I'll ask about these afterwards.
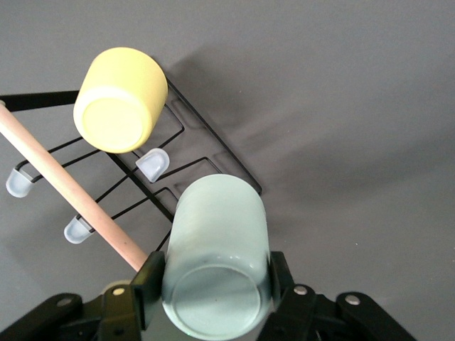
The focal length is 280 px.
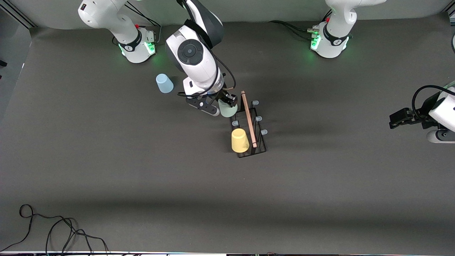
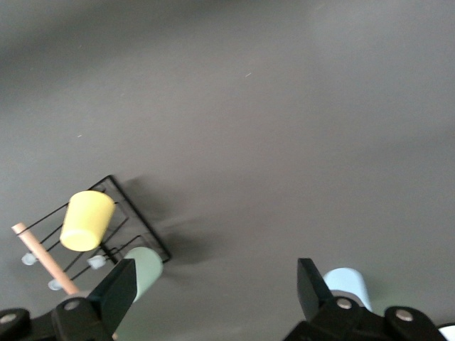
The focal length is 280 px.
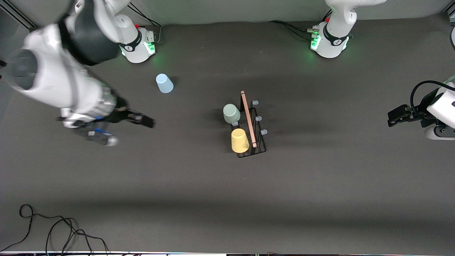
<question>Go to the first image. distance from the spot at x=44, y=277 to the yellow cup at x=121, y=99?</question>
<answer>It comes to 16.5 in.</answer>
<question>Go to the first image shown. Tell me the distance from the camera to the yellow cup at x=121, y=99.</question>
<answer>7.8 in or so.</answer>
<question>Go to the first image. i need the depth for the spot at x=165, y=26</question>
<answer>It's about 12.6 in away.</answer>
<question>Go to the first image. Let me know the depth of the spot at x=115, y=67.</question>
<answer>It's roughly 8.3 in from the lens.</answer>
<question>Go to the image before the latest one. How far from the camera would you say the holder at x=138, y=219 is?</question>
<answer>Depth: 23.2 in.</answer>
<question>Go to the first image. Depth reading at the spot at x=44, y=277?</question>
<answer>It's roughly 18.0 in from the lens.</answer>
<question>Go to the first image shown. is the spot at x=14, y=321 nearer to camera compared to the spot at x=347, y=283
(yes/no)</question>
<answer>No</answer>
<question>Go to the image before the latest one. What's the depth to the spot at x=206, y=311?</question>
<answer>I'd say 25.3 in.</answer>
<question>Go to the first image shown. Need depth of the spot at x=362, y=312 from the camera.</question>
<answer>Roughly 3.8 in from the viewpoint.</answer>
